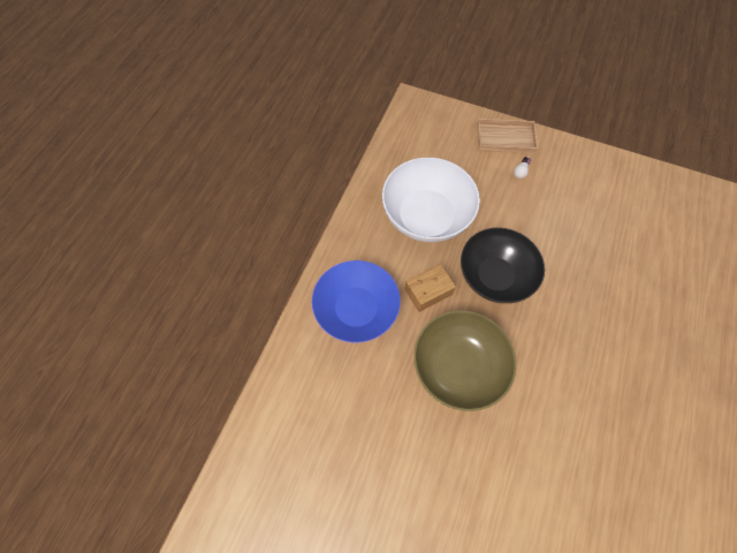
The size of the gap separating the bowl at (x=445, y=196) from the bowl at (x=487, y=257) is 1.4 cm.
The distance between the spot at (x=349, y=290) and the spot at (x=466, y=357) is 19.9 cm.
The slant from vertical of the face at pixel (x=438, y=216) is 90 degrees.
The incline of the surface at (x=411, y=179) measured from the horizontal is 52 degrees.
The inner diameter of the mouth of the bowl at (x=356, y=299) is 12.5 cm.
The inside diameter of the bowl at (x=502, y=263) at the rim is 12.1 cm.
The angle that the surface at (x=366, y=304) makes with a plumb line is 90 degrees.
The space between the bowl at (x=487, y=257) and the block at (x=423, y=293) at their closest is 1.7 cm.
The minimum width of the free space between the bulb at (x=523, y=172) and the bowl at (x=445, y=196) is 9.9 cm.
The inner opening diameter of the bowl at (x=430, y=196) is 14.8 cm.
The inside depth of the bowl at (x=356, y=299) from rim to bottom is 2.7 cm.
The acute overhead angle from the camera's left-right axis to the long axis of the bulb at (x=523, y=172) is 62 degrees.
